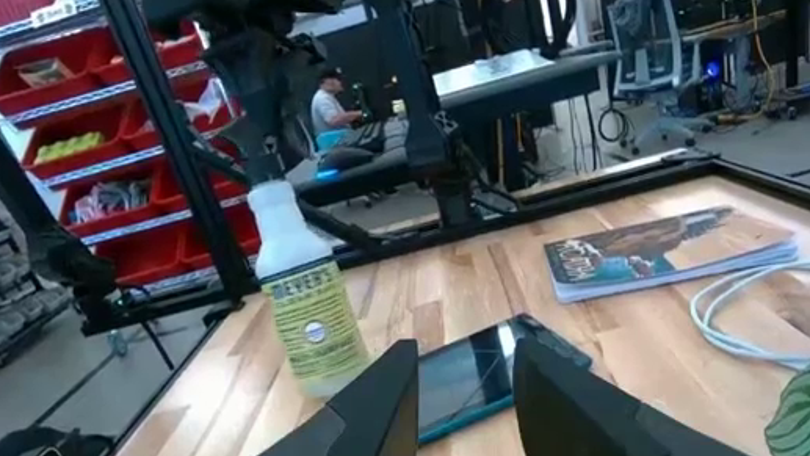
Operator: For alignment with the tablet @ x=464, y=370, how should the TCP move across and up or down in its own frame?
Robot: 0.025 metres to the right; 0.171 metres down
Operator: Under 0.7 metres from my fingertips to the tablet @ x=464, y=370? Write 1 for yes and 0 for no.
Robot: 1
